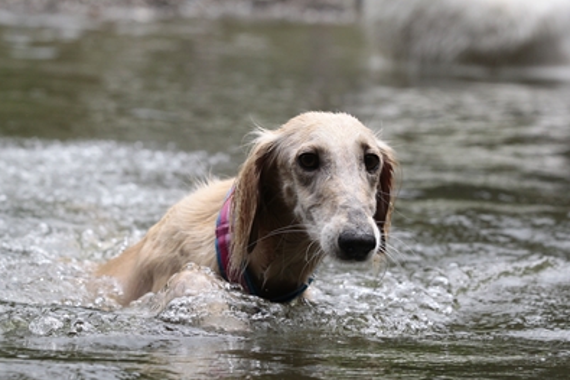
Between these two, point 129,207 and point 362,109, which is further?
point 362,109

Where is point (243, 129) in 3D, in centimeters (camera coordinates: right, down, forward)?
(-31, -45, 840)

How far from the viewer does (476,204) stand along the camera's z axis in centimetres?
669

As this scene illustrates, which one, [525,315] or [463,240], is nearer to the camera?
[525,315]

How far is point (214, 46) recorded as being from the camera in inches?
497

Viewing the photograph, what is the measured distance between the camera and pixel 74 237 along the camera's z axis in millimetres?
5880

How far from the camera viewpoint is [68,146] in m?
7.59

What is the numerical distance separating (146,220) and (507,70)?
6.96 metres

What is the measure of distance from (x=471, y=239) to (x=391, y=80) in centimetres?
566

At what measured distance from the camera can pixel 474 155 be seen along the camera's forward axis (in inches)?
318

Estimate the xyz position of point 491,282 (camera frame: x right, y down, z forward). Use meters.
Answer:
(0.96, 0.43, 5.30)

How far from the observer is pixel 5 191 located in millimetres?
6524

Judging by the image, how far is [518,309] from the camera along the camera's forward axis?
4838 millimetres

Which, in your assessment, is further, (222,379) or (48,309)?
(48,309)

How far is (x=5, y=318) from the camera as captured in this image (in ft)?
13.4

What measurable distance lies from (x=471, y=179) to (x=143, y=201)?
7.01 ft

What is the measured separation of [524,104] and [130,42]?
4570mm

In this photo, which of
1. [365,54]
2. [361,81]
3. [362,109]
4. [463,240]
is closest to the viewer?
[463,240]

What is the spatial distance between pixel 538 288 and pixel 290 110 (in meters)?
4.23

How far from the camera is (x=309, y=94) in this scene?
32.7 ft

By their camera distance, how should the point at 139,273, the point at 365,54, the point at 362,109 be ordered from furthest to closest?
the point at 365,54
the point at 362,109
the point at 139,273

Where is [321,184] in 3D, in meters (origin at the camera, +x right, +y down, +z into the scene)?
(0.13, -0.02, 4.19)

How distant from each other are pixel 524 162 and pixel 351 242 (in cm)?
425
